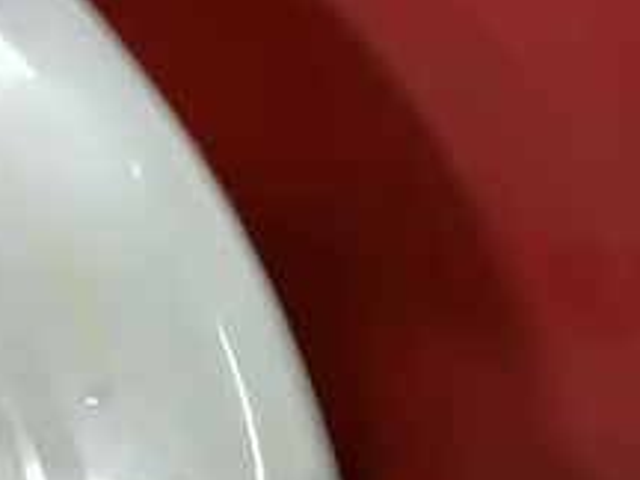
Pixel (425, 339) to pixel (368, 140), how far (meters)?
0.022 meters
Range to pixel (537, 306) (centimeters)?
9.8 centimeters
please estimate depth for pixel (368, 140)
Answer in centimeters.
9.7 centimeters
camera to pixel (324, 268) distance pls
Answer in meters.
0.101 meters
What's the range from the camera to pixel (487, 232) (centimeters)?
9.7 centimeters
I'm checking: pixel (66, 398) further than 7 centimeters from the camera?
yes
